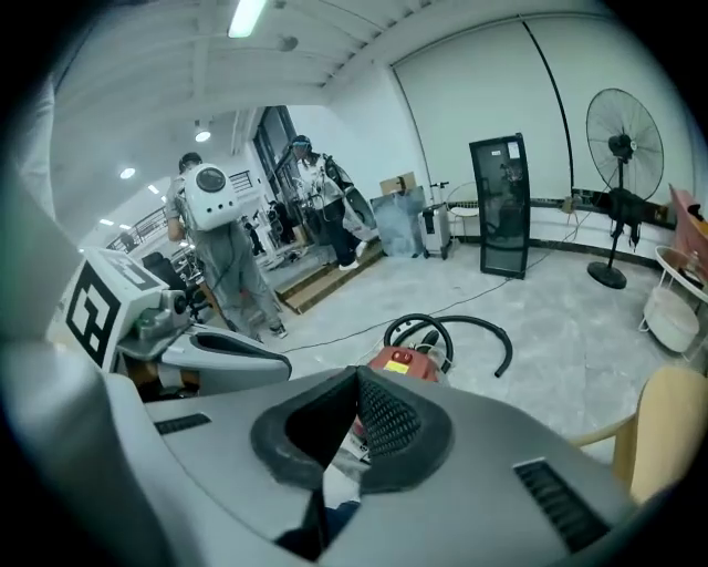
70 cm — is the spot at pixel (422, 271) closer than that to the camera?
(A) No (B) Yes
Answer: A
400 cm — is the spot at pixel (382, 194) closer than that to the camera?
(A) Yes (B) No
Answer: A
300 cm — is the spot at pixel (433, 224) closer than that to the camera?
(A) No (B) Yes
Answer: B
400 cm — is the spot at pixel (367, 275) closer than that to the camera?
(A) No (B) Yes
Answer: B
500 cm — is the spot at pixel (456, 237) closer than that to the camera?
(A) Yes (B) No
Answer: A
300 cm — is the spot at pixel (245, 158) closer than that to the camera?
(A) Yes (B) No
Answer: B
